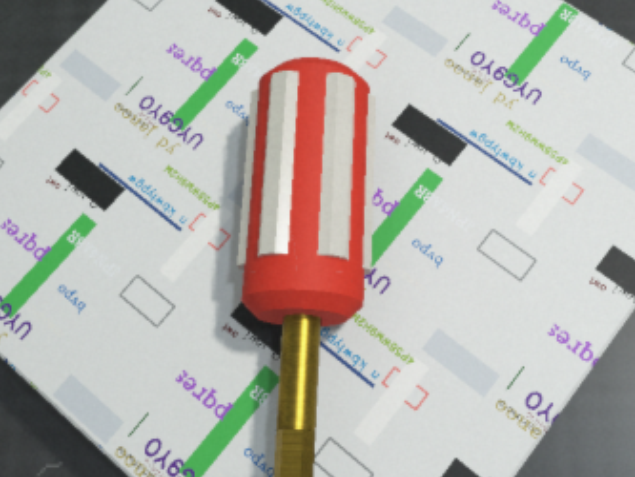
The distance between the camera and the box seen at column 470, row 231 comes out to one hundred ninety-one millimetres.
In the comparison between point column 16, row 140 and the screwdriver seen at column 306, row 228, the closer to the camera is the screwdriver seen at column 306, row 228.
The picture puts point column 420, row 277 at a depth of one hundred ninety millimetres.
The screwdriver seen at column 306, row 228 and the box seen at column 470, row 231 sit about forty-one millimetres from each other.
In this image, the depth of point column 157, row 199 is roughly two hundred five millimetres.
